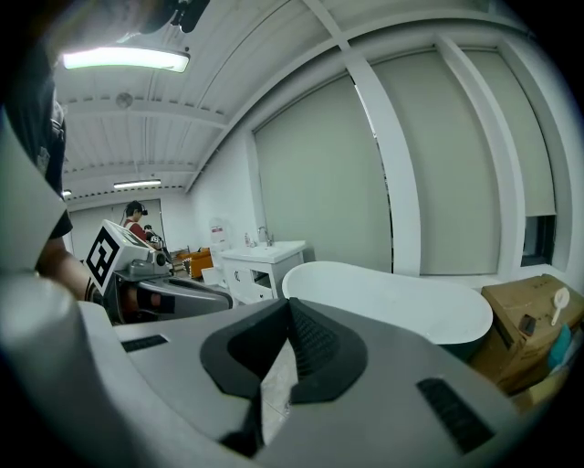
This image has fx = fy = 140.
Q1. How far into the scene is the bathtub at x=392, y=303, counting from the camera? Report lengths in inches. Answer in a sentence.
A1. The bathtub at x=392, y=303 lies at roughly 30.9 inches from the camera.

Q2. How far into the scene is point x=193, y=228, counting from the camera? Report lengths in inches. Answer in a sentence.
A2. Point x=193, y=228 lies at roughly 160.3 inches from the camera.

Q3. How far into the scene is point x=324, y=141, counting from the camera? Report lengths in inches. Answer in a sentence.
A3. Point x=324, y=141 lies at roughly 49.1 inches from the camera.

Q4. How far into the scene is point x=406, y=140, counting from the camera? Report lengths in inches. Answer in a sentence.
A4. Point x=406, y=140 lies at roughly 31.3 inches from the camera.

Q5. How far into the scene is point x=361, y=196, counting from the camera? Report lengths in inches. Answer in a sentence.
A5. Point x=361, y=196 lies at roughly 44.9 inches from the camera.

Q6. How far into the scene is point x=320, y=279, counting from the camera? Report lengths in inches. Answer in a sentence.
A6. Point x=320, y=279 lies at roughly 44.0 inches from the camera.

